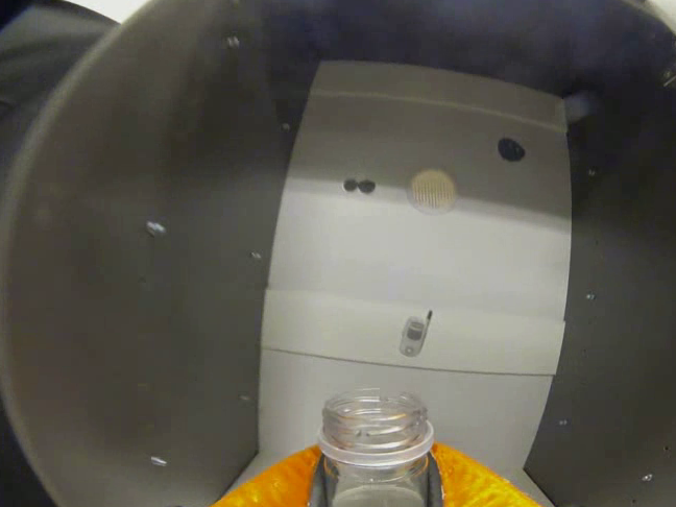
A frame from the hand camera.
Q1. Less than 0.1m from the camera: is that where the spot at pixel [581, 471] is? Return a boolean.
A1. false

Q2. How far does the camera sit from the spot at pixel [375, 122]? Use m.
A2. 0.386

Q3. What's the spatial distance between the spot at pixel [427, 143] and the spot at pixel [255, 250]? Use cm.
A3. 24.5

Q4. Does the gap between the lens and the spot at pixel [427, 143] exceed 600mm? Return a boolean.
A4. false

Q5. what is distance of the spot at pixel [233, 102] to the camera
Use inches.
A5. 9.0

